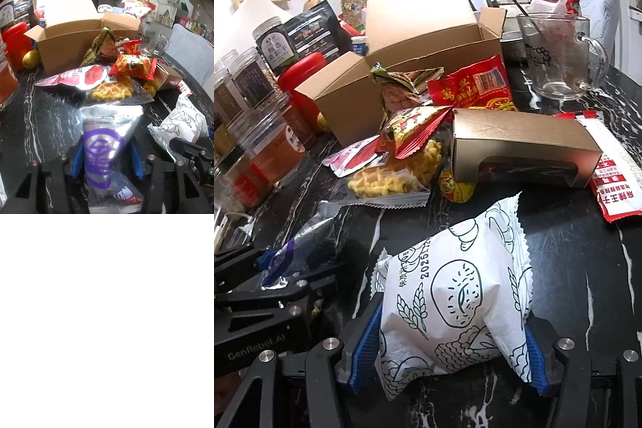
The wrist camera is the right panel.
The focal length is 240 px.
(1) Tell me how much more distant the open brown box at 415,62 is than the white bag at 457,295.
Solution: 130 mm.
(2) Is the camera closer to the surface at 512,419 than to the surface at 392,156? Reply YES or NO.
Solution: YES.
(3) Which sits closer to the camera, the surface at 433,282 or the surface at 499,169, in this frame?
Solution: The surface at 433,282.
